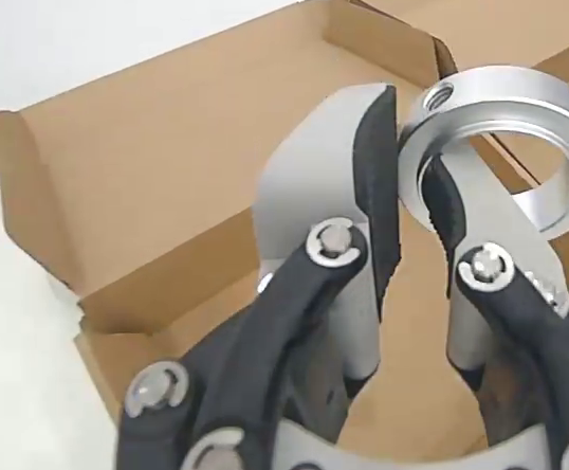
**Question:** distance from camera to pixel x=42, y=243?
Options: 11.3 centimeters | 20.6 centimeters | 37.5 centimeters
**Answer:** 37.5 centimeters

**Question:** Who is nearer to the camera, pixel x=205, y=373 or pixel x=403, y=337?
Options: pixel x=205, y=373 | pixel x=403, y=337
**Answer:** pixel x=205, y=373

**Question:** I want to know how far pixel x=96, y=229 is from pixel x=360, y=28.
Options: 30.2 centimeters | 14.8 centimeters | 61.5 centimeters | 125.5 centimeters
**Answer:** 30.2 centimeters

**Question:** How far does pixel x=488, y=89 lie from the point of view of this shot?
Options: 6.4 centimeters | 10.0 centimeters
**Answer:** 10.0 centimeters

